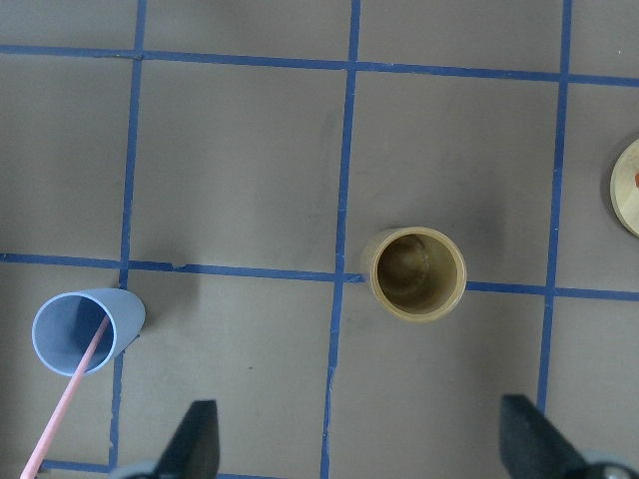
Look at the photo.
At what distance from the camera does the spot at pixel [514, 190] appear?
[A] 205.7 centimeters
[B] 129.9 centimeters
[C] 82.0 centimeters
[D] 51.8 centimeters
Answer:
D
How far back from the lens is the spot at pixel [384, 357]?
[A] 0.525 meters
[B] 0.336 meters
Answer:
A
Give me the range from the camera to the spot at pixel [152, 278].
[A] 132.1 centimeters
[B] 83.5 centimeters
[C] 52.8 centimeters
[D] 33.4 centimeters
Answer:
C
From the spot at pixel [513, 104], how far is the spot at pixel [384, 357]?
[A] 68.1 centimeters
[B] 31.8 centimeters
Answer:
B
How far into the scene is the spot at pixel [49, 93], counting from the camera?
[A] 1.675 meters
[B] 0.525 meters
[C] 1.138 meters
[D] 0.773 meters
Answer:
B
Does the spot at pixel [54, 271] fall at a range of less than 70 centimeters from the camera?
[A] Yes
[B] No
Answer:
A
